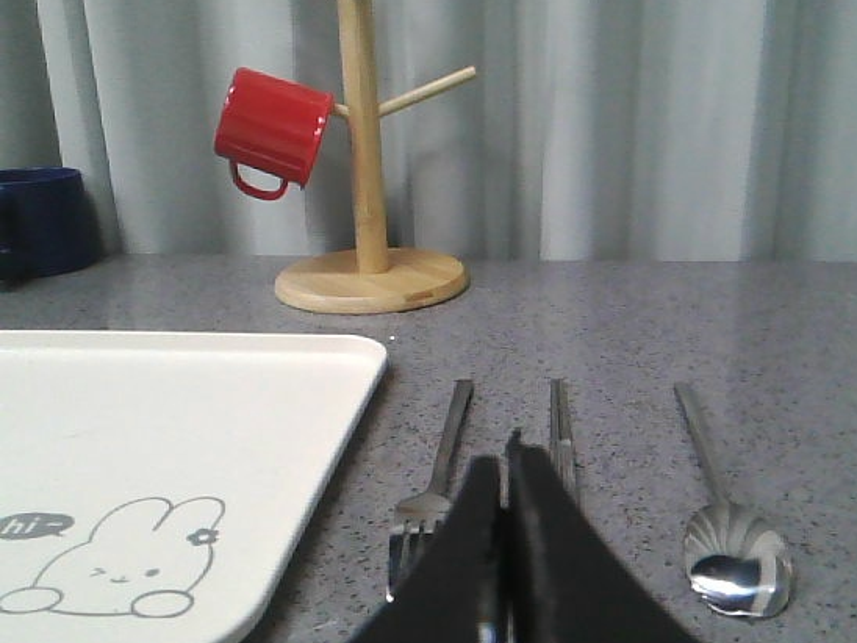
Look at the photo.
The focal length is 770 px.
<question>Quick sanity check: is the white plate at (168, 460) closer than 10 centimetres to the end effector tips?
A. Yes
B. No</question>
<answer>B.</answer>
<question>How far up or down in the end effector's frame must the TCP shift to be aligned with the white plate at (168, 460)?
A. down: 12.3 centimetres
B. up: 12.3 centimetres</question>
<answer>A.</answer>
